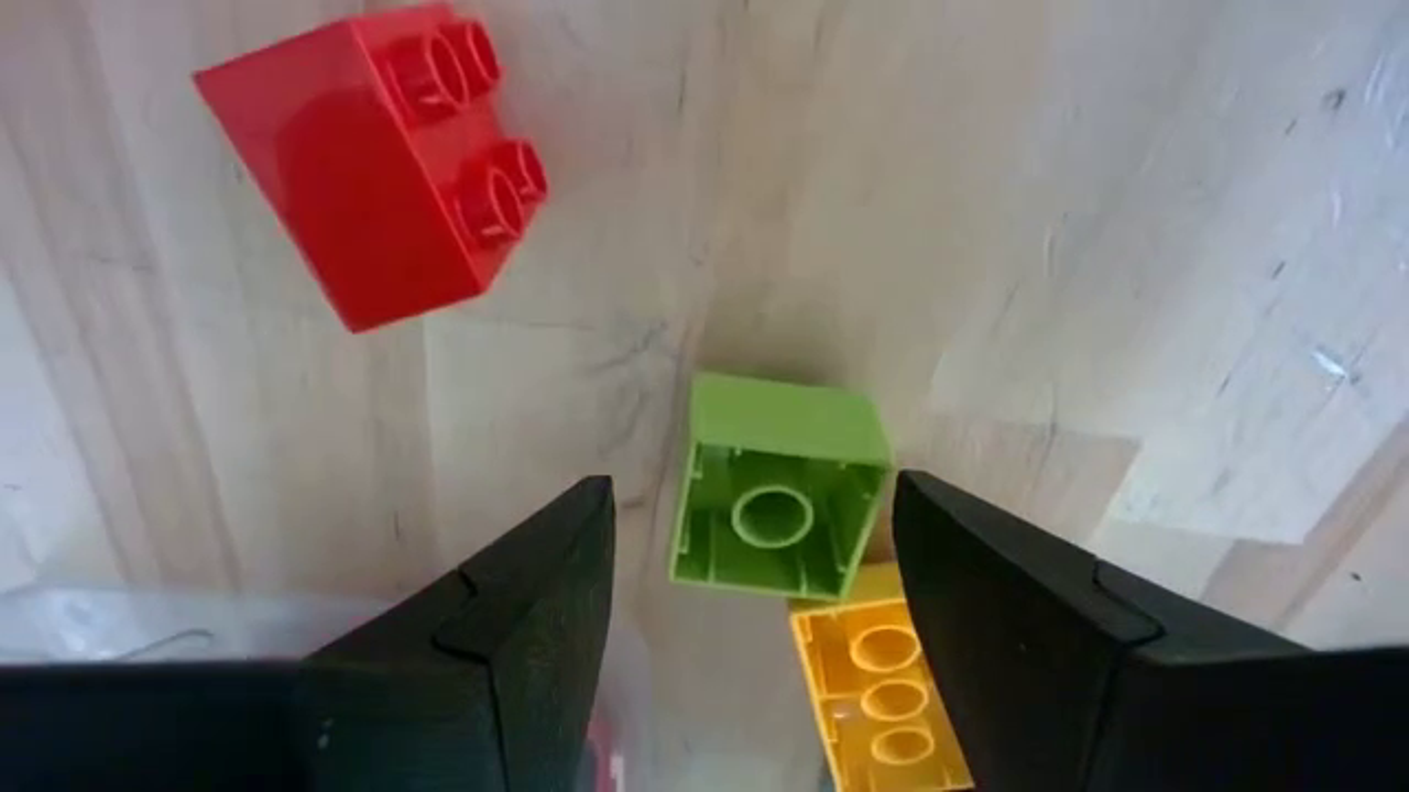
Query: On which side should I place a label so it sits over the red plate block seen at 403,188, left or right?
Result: left
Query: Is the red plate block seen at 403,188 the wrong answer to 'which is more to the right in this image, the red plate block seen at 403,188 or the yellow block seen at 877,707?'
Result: yes
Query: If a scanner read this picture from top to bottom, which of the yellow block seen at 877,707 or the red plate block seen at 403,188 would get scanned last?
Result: the yellow block
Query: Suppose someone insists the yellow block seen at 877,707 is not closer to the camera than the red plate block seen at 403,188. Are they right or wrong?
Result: right
